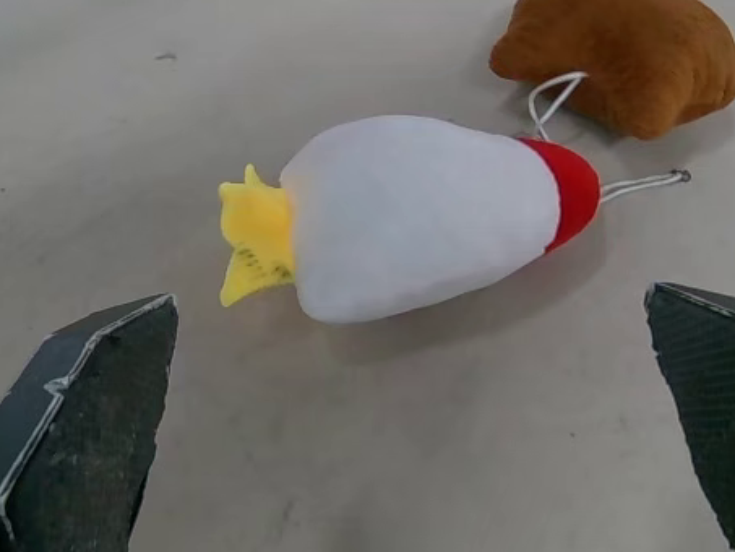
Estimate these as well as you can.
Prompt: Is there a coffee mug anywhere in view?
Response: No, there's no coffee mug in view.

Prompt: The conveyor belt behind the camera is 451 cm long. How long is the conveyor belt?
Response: The conveyor belt is 451 cm long.

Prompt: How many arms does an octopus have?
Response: An octopus has eight arms.

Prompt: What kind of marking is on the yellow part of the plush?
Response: It has a patch of small dark specks on it.

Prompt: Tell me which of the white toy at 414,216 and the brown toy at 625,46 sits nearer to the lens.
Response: The white toy

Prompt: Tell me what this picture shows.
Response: A white plush with a red end and a yellow piece lies between two dark gripper fingers on a pale grey surface, with a brown plush item at the top right.

